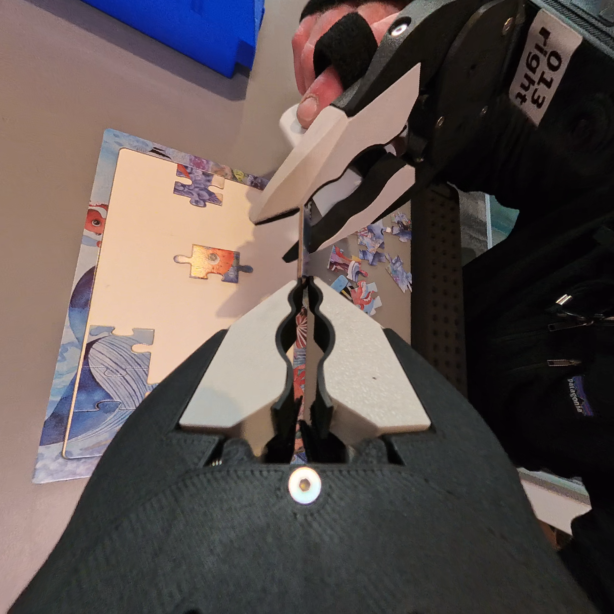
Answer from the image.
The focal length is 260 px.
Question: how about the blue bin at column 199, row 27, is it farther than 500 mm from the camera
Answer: No.

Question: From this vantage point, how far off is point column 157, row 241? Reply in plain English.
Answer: Depth: 246 mm.

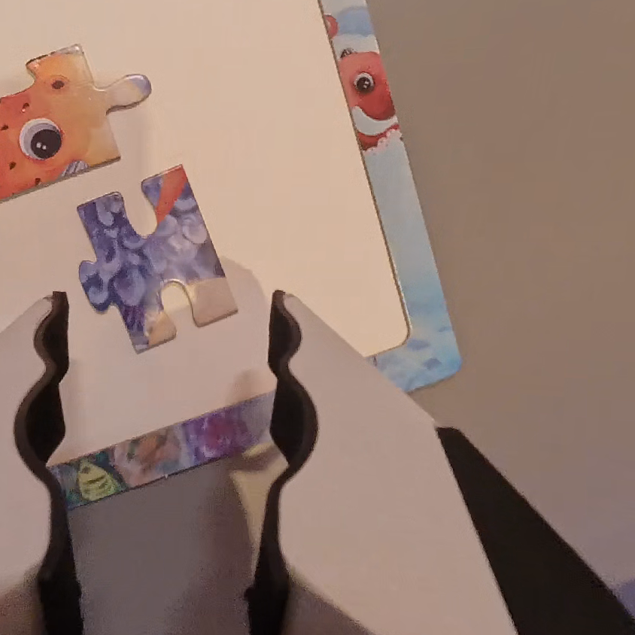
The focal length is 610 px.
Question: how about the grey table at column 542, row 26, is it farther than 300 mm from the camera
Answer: No.

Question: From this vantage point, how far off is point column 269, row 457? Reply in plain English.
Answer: Depth: 195 mm.

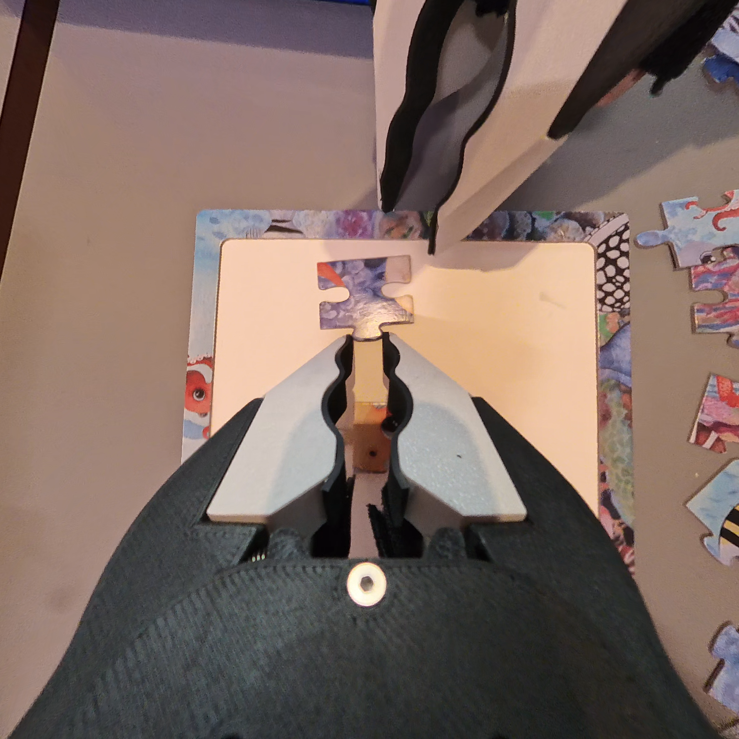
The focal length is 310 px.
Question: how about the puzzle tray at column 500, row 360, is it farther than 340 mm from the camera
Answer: No.

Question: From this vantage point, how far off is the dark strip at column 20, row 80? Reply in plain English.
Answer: Depth: 171 mm.

